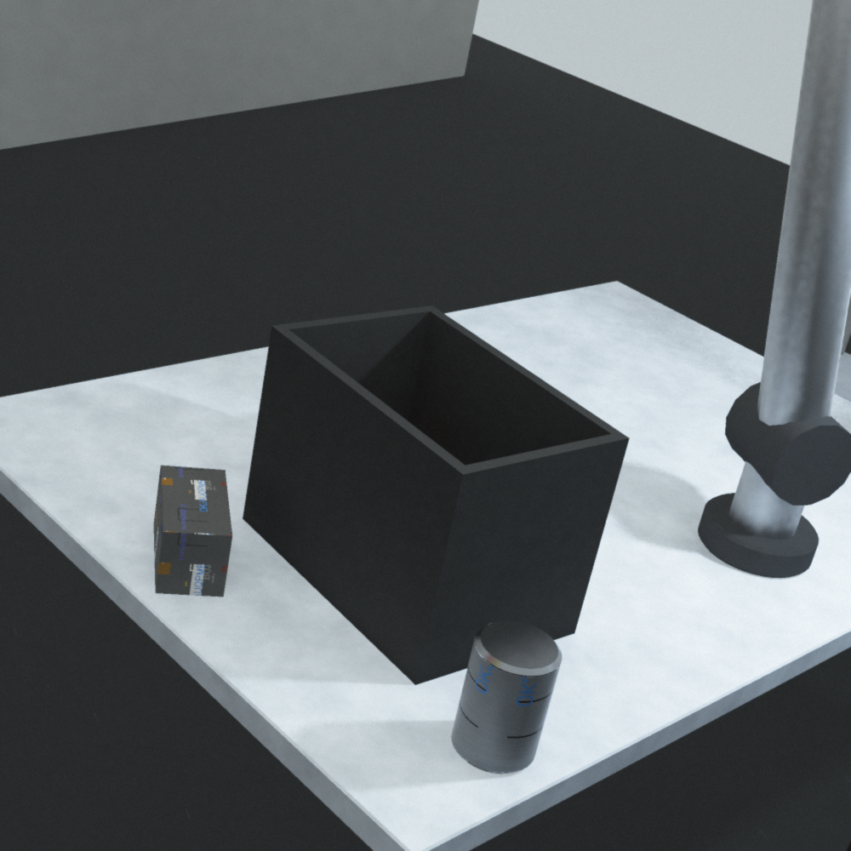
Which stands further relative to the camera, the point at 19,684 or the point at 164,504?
the point at 19,684

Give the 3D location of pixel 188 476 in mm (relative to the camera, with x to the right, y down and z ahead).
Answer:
(-232, 50, 1443)

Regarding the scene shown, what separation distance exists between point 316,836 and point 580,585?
891 millimetres

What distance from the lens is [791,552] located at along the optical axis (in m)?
1.608

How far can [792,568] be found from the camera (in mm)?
1616

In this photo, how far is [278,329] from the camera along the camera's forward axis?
1.421 m

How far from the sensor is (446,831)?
116.6 cm

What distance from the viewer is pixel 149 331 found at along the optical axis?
3535 millimetres

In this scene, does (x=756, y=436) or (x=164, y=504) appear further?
(x=756, y=436)

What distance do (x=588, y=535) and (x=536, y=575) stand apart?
0.065m

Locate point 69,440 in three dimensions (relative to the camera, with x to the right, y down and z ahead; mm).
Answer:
(-386, 16, 1602)

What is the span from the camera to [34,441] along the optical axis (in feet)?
5.204

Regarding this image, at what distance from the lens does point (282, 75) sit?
543.2 centimetres

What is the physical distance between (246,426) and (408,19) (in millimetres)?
4542

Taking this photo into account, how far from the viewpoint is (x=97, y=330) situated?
3.486 meters

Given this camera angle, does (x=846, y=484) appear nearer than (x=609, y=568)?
No

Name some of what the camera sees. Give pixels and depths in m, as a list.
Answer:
- box (191,532): 1.355 m

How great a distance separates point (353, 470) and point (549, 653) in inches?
10.35
